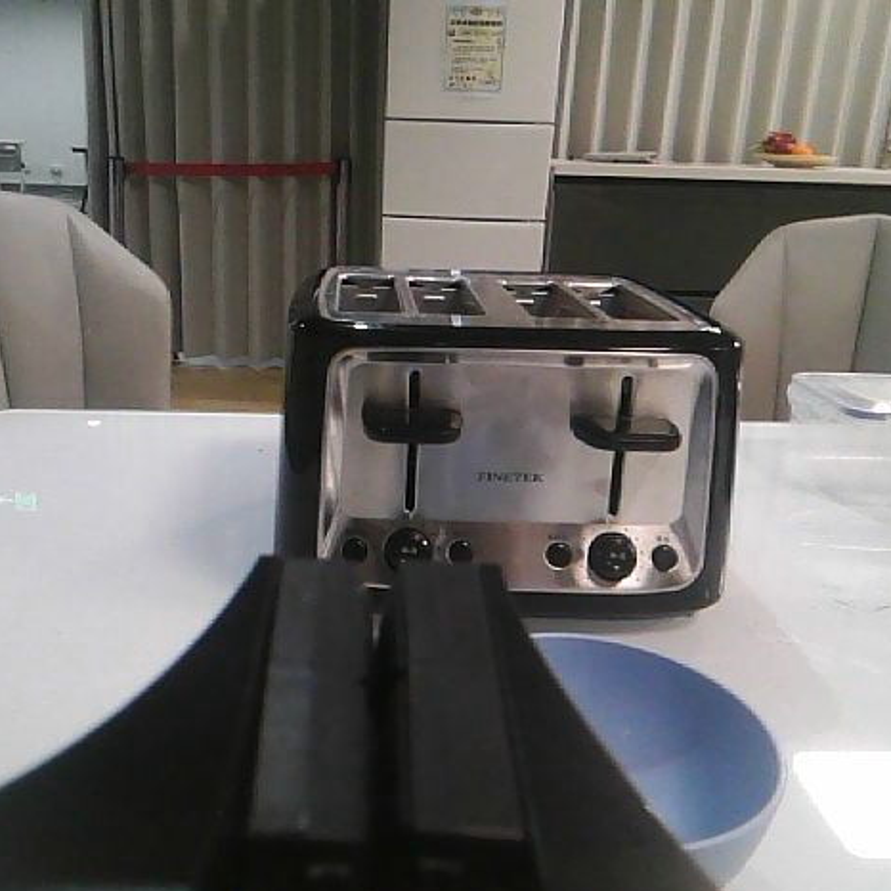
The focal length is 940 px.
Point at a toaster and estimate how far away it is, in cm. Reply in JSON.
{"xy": [513, 440], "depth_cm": 52.0}
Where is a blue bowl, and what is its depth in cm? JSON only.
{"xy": [685, 756], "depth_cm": 39.4}
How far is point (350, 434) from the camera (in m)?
0.52
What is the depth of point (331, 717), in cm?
8.6
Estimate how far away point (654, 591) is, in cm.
53.3
